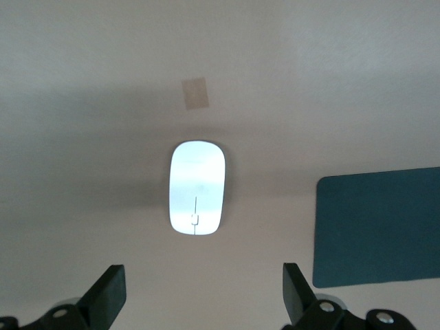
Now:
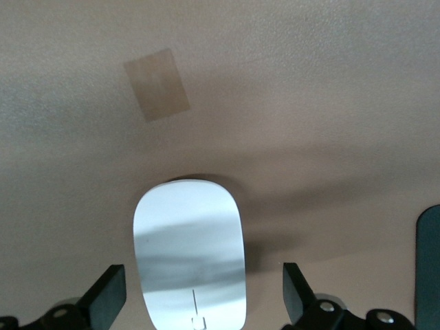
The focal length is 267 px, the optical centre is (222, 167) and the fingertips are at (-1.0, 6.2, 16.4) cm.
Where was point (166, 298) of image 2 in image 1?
[180, 201]
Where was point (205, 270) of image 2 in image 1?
[203, 189]
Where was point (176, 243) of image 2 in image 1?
[190, 173]
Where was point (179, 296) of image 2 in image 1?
[188, 202]
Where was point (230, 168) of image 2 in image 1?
[224, 139]
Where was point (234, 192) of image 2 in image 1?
[224, 151]
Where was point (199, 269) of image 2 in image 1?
[200, 186]
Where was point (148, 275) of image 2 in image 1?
[174, 187]
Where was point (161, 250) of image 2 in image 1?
[183, 175]
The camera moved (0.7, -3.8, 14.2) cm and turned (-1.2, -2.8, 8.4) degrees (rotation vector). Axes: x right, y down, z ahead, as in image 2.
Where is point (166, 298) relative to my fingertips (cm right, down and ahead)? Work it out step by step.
Match in image 1: (180, 201)
Lens distortion: small
Corrected for the turn = (180, 201) rotated by (1.2, 2.8, -8.4) degrees = (198, 200)
Shift in y = 200 - 298 = -98 px
Pixels from centre = 200 - 167 = 33 px
Depth = (focal length * move down - pixels from centre * move ahead) / shift = (267 * (-3.8) - 33 * 14.2) / (-98) = (-1014.6 - 468.6) / (-98) = -1483.2 / (-98) = 15.1 cm
Right of the camera = (x - centre x) * depth / focal length = (166 - 222) * 15.1 / 267 = -3.2 cm
Down from the camera = (y - centre y) * depth / focal length = (298 - 167) * 15.1 / 267 = 7.4 cm
Offset = (right, down, depth) - fingertips = (-3.2, 7.4, 15.1) - (-1.0, 6.2, 16.4) = (-2.2, 1.2, -1.3) cm
Between the fingers? maybe
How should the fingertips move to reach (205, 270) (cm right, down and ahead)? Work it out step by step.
Match in image 1: (203, 189)
Lens distortion: small
Corrected for the turn = (203, 189) rotated by (1.2, 2.8, -8.4) degrees = (219, 185)
Shift in y = 185 - 270 = -85 px
Pixels from centre = 185 - 167 = 18 px
Depth = (focal length * move down - pixels from centre * move ahead) / shift = (267 * (-3.8) - 18 * 14.2) / (-85) = (-1014.6 - 255.6) / (-85) = -1270.2 / (-85) = 14.9 cm
Right of the camera = (x - centre x) * depth / focal length = (205 - 222) * 14.9 / 267 = -0.9 cm
Down from the camera = (y - centre y) * depth / focal length = (270 - 167) * 14.9 / 267 = 5.7 cm
Offset = (right, down, depth) - fingertips = (-0.9, 5.7, 14.9) - (-1.0, 6.2, 16.4) = (0.1, -0.5, -1.5) cm
Between the fingers? yes
